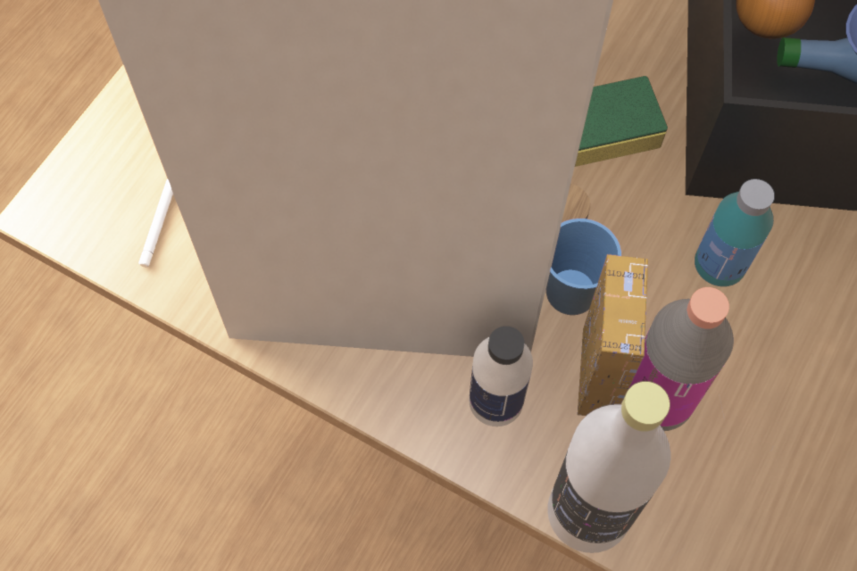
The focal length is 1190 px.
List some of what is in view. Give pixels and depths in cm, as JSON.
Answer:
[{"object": "box", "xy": [613, 334], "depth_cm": 97.3}]

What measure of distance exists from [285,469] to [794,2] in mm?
944

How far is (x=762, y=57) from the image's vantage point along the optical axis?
1284 millimetres

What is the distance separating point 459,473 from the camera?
1093mm

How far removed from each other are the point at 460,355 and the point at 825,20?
564 mm

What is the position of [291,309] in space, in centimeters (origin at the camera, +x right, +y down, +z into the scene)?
(-12.3, 2.1, 106.9)

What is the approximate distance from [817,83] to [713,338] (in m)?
0.451

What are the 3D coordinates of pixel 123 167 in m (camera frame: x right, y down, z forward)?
(-0.314, -0.122, 1.225)

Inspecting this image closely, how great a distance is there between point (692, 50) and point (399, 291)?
18.26 inches

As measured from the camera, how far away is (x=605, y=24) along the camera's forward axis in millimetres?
672

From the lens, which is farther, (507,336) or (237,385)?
(237,385)

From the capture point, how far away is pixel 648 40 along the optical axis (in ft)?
4.252

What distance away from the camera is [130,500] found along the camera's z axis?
1691 mm

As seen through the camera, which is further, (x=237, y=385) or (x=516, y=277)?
(x=237, y=385)

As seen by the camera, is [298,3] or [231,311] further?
[231,311]

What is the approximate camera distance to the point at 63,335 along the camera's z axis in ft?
5.887

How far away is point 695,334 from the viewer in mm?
948

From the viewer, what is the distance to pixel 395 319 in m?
1.073
